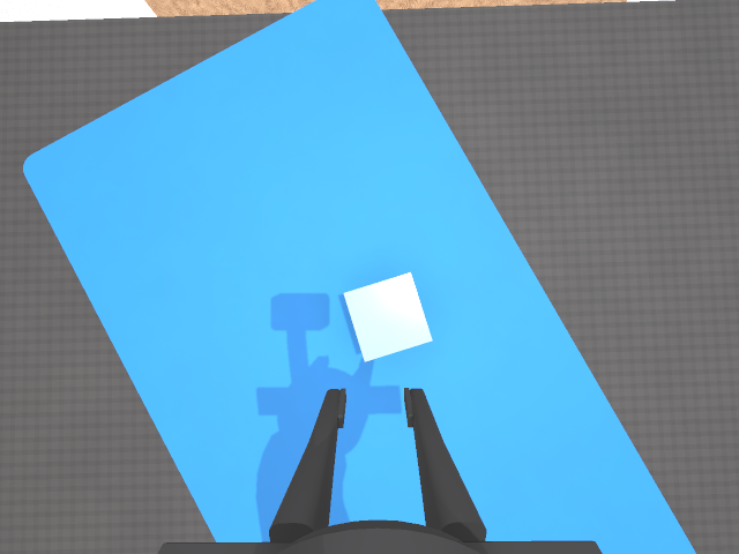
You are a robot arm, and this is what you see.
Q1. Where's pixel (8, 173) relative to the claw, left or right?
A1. Left

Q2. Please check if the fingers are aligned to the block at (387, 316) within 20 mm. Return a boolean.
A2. True

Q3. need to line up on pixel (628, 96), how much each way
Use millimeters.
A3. Right by 226 mm and up by 160 mm

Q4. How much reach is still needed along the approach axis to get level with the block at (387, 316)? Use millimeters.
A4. 81 mm

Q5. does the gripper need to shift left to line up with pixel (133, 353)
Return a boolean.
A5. True

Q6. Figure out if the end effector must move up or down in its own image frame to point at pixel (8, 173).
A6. Up

